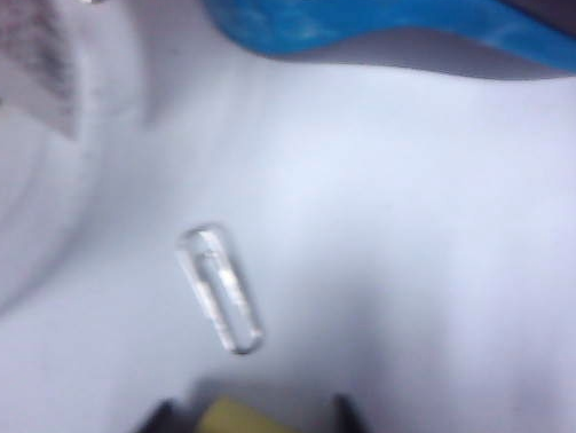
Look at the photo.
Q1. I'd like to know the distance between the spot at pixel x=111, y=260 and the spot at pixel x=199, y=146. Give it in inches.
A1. about 1.2 in

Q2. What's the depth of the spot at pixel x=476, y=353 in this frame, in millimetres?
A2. about 106 mm

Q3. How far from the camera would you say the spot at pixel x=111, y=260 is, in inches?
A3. about 4.4 in

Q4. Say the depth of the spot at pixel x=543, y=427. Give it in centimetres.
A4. about 10.4 cm

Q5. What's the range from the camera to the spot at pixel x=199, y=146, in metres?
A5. about 0.114 m

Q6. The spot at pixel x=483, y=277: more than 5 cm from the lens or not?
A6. yes

